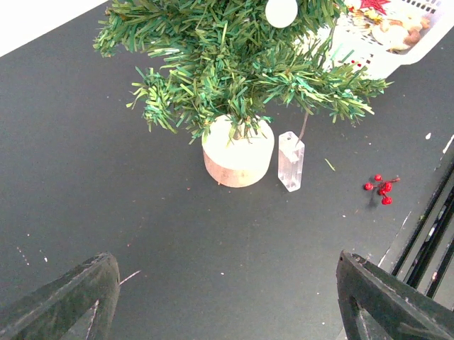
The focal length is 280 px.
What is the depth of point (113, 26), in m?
0.19
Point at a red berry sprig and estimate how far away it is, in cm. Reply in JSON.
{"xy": [384, 185], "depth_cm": 37.7}
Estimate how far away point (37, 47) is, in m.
0.52
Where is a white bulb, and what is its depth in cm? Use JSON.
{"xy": [281, 12], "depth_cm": 13.3}
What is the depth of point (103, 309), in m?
0.08
